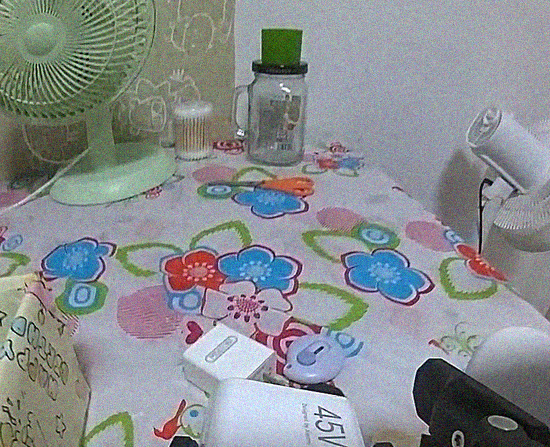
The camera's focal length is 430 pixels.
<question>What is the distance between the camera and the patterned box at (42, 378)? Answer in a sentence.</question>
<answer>The camera is 175 mm from the patterned box at (42, 378).</answer>
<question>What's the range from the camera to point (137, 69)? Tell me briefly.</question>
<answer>Depth: 418 mm.</answer>
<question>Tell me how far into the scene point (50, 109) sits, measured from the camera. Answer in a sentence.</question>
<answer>Its depth is about 408 mm.</answer>
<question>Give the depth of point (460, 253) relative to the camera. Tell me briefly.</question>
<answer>413 mm from the camera.</answer>
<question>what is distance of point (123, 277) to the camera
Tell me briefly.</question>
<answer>Looks like 358 mm.</answer>
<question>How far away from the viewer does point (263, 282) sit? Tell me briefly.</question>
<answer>Roughly 355 mm from the viewpoint.</answer>
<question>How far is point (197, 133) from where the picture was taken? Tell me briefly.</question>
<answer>About 596 mm from the camera.</answer>
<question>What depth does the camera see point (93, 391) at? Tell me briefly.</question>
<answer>Somewhere near 250 mm.</answer>
